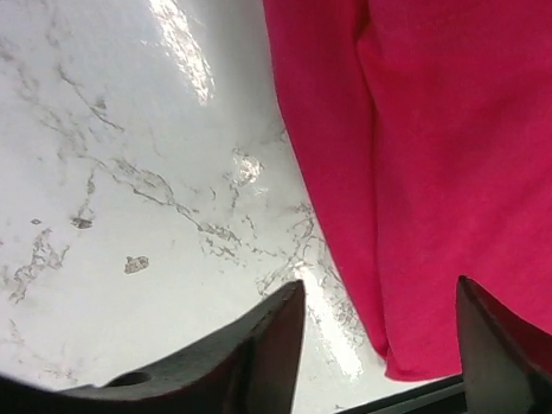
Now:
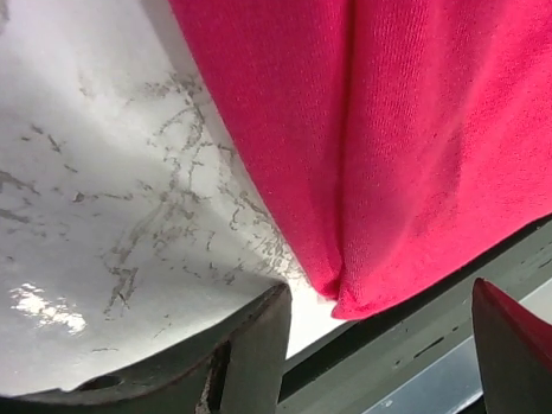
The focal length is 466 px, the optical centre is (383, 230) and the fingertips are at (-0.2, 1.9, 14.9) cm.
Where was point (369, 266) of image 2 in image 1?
[401, 334]
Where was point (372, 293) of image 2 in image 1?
[411, 361]
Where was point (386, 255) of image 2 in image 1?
[413, 329]
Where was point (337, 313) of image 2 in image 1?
[387, 373]
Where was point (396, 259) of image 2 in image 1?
[427, 336]
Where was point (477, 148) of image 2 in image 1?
[478, 271]
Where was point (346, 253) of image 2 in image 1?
[386, 322]
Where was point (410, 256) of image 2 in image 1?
[441, 338]
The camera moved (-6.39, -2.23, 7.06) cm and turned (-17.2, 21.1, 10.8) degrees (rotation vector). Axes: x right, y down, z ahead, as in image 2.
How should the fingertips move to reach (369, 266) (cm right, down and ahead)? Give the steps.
Same point in image 1: (401, 334)
Lens distortion: small
Without the rotation = (401, 334) rotated by (17.2, -21.1, -10.8) degrees = (232, 205)
Disparity in x = 232 − 369 = -137 px
Pixels from centre = 232 − 383 = -151 px
Depth = (focal length × move right − pixels from centre × move ahead) ÷ disparity = (466 × (-6.39) − (-151) × 7.06) ÷ (-137) = (-2977.74 − (-1066.06)) ÷ (-137) = -1911.68 ÷ (-137) = 14.0 cm
Right of the camera = (x − centre x) × depth ÷ focal length = (369 − 383) × 14.0 ÷ 466 = -0.4 cm
Down from the camera = (y − centre y) × depth ÷ focal length = (266 − 230) × 14.0 ÷ 466 = 1.1 cm
From the fingertips = (right, down, depth) − fingertips = (-0.4, 1.1, 14.0) − (-0.2, 1.9, 14.9) = (-0.2, -0.8, -0.9) cm
Would the fingertips close on that exact spot? maybe
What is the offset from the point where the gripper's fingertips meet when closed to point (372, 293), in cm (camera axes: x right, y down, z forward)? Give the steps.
Same point in image 1: (411, 361)
Lens distortion: small
Without the rotation = (411, 361) rotated by (17.2, -21.1, -10.8) degrees = (248, 228)
Disparity in x = 248 − 372 = -124 px
Pixels from centre = 248 − 383 = -135 px
Depth = (focal length × move right − pixels from centre × move ahead) ÷ disparity = (466 × (-6.39) − (-135) × 7.06) ÷ (-124) = (-2977.74 − (-953.1)) ÷ (-124) = -2024.64 ÷ (-124) = 16.3 cm
Right of the camera = (x − centre x) × depth ÷ focal length = (372 − 383) × 16.3 ÷ 466 = -0.4 cm
Down from the camera = (y − centre y) × depth ÷ focal length = (293 − 230) × 16.3 ÷ 466 = 2.2 cm
From the fingertips = (right, down, depth) − fingertips = (-0.4, 2.2, 16.3) − (-0.2, 1.9, 14.9) = (-0.2, 0.3, 1.4) cm
Would the fingertips close on that exact spot? maybe
